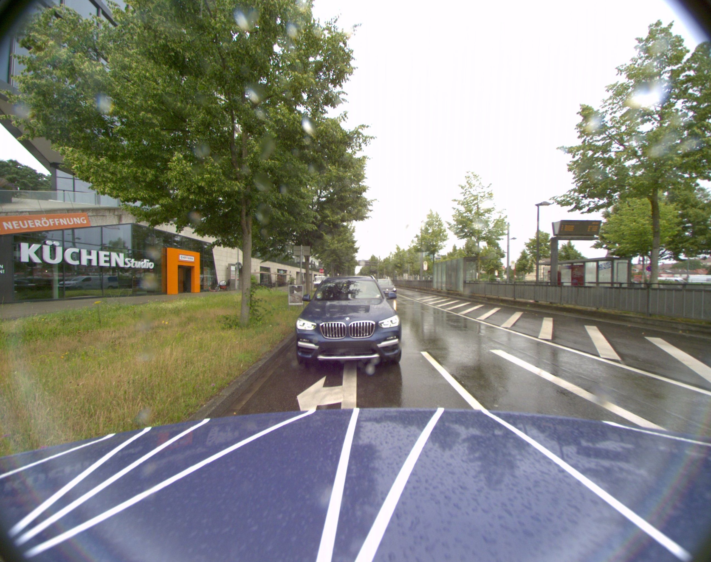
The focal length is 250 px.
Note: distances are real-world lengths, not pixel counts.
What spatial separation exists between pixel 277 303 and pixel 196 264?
53.0 feet

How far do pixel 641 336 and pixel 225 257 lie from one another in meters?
34.4

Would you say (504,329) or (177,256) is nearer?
(504,329)

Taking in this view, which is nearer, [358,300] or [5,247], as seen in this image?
[358,300]

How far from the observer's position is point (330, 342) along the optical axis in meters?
3.81

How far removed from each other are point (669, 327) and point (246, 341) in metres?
10.5

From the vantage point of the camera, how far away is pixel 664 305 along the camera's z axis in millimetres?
6564

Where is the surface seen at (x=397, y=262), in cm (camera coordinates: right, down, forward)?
(747, -387, 4596)

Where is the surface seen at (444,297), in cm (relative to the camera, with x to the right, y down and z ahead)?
(715, 114, 2034)

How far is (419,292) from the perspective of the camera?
93.3ft

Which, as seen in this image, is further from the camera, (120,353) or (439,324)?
(439,324)

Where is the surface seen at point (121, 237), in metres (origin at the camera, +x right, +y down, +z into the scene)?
(-58.55, -11.44, 61.97)

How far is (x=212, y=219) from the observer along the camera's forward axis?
702 centimetres

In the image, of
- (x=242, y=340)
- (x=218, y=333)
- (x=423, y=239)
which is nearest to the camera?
(x=242, y=340)

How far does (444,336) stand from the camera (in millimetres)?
7163

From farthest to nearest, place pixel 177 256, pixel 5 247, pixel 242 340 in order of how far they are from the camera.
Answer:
pixel 177 256 > pixel 5 247 > pixel 242 340

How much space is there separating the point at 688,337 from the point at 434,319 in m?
6.33

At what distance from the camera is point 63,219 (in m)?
14.0

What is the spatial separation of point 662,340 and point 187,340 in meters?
11.2

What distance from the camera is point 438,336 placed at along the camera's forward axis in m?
7.20

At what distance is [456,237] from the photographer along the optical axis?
16.6 meters

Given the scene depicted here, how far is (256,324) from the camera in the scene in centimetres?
707

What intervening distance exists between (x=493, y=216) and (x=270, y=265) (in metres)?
40.5
